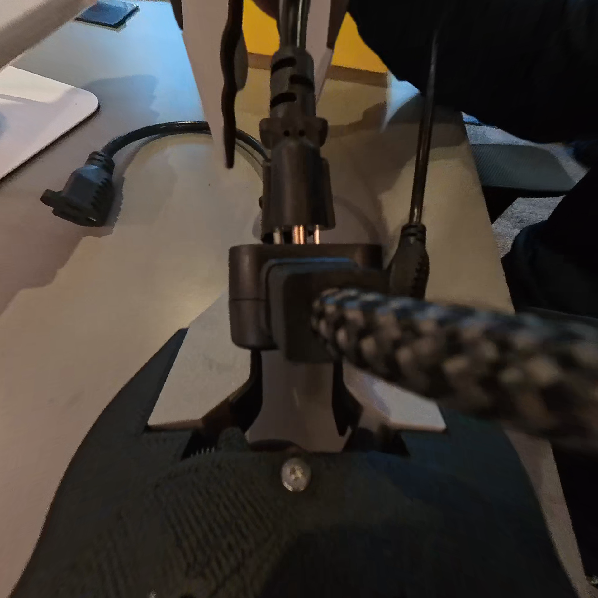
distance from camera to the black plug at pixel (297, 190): 7.9 centimetres
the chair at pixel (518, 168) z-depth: 35.7 centimetres
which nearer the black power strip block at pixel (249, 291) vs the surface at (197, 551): The surface at (197, 551)
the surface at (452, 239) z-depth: 21.8 centimetres
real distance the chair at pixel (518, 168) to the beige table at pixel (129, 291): 50.2 centimetres
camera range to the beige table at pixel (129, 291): 17.7 centimetres
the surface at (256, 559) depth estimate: 4.0 centimetres
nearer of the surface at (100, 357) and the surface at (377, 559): The surface at (377, 559)
